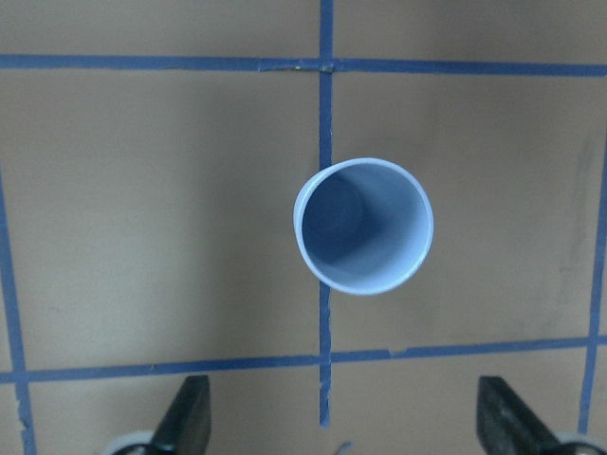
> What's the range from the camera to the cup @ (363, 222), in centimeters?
It's about 38.8 centimeters away.
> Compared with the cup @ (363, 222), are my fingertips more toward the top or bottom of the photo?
The fingertips are nearer the bottom of the photo than the cup @ (363, 222).
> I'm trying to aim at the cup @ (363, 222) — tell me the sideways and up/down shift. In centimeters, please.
Go 3.7 centimeters to the right and 3.8 centimeters up.
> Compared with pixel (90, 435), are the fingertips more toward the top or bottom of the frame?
The fingertips are closer to the top edge than pixel (90, 435).
